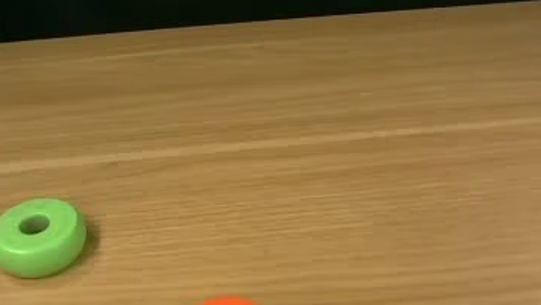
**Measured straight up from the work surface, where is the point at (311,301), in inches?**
0

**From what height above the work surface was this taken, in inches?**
9

